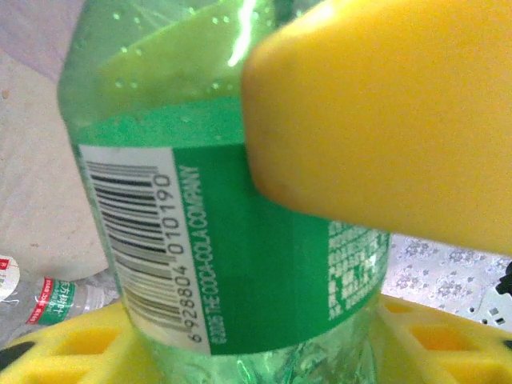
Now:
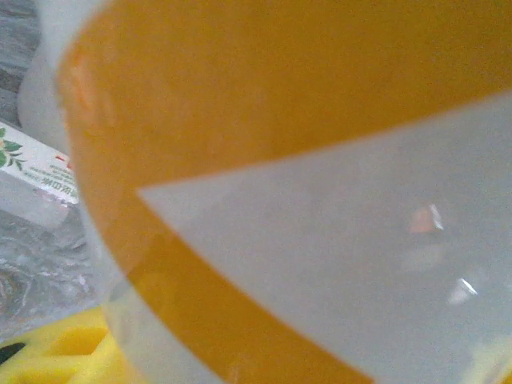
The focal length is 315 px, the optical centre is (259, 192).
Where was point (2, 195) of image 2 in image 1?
out of view
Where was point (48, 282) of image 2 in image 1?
out of view
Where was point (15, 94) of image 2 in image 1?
out of view
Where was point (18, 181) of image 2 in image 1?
out of view
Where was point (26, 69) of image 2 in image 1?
out of view
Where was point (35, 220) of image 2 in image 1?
out of view
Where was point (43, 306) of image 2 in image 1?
out of view
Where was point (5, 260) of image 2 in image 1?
out of view
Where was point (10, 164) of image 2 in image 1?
out of view
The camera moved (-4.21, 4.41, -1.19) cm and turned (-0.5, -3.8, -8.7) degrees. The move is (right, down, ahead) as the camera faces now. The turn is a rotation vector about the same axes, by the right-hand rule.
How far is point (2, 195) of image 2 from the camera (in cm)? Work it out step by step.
Same point in image 1: out of view, so can't triangulate
Depth by eye ≈ 27.7 cm
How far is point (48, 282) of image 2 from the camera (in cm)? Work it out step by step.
Same point in image 1: out of view, so can't triangulate
Depth by eye ≈ 27.4 cm
